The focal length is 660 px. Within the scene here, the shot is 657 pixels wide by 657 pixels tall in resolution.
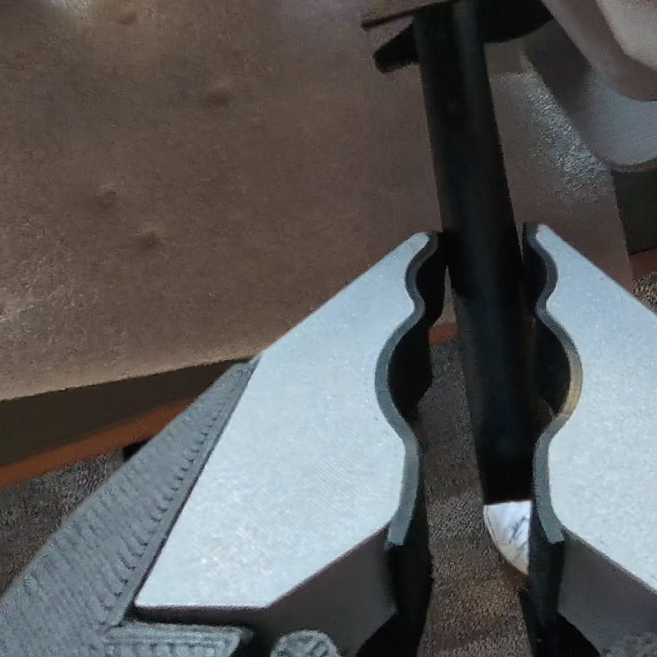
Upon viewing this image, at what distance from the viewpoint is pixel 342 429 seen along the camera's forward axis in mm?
87

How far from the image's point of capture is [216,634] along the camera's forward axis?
6.8 centimetres

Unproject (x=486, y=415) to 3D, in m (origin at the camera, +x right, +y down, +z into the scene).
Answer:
(0.034, 0.018, 0.134)

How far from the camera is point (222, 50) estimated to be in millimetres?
242

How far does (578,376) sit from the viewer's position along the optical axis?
87 millimetres

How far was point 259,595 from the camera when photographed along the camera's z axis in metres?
0.070

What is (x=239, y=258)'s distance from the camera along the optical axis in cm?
22.3

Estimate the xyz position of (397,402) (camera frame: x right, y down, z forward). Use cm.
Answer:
(1.2, 1.1, 10.2)

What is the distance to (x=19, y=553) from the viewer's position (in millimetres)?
1440

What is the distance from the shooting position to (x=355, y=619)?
0.244 feet

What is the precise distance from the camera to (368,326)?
0.104 meters

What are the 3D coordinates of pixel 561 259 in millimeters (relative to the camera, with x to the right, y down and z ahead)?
(43, -12, 112)
